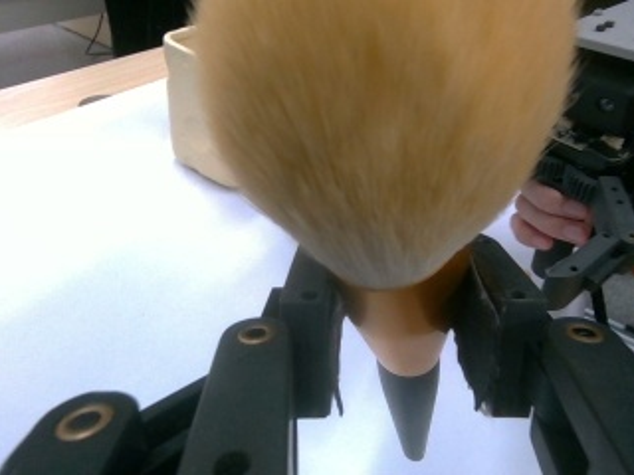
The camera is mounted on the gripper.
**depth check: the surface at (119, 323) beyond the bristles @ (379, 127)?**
yes

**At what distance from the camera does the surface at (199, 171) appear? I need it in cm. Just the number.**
37.9

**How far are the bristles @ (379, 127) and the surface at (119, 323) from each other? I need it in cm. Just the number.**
26.2

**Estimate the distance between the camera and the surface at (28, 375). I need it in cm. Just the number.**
24.2

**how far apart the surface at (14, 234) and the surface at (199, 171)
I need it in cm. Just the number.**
13.7

